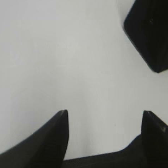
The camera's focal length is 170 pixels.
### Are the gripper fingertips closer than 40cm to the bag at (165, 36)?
Yes.

